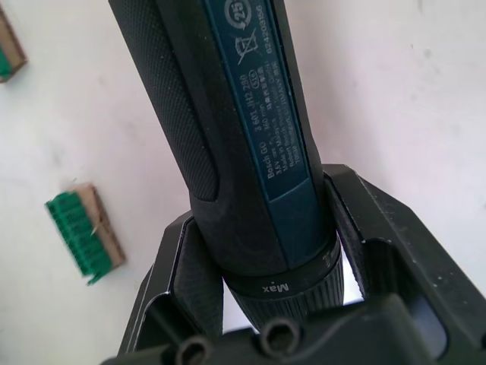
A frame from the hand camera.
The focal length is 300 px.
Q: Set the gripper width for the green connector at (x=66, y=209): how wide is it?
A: Approx. 1.3 centimeters.
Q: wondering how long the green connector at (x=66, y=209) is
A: Approx. 4.3 centimeters.
